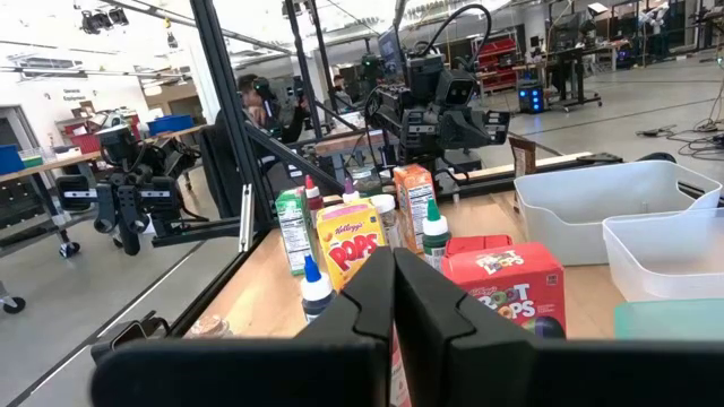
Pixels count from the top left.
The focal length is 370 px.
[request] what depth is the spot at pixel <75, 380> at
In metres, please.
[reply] 1.831
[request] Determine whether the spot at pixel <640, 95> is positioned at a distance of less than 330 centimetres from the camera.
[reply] no
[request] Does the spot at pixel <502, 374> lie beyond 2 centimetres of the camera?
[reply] yes
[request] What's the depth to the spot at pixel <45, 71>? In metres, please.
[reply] 4.084
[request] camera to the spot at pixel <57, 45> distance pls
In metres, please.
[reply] 4.121
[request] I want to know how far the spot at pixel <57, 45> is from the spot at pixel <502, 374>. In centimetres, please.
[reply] 562.4
